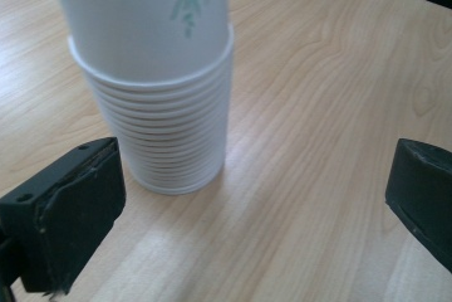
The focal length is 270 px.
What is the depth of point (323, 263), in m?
0.17
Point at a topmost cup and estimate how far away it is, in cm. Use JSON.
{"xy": [147, 40], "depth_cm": 9.3}
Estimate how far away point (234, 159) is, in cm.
20.6
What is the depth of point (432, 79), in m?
0.28
